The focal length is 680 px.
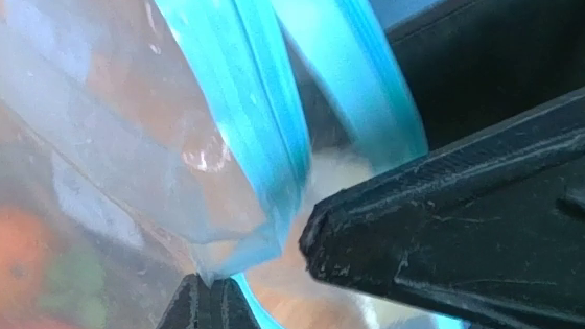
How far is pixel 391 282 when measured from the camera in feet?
0.340

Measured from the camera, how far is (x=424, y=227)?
0.325ft

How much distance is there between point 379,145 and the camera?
5.00 inches

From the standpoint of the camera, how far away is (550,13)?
0.136 metres

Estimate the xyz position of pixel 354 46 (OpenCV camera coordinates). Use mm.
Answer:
(10, -20, 120)

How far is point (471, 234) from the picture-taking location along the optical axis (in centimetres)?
10.1

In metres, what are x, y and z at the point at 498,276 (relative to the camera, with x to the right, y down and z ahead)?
(0.031, 0.017, 0.106)

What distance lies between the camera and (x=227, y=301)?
123mm

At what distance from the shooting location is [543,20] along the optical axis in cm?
13.7

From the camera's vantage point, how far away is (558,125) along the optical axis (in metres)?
0.098

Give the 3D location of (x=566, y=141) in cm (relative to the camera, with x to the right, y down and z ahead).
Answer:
(3.6, -0.3, 9.6)

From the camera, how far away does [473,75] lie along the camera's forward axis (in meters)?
0.140
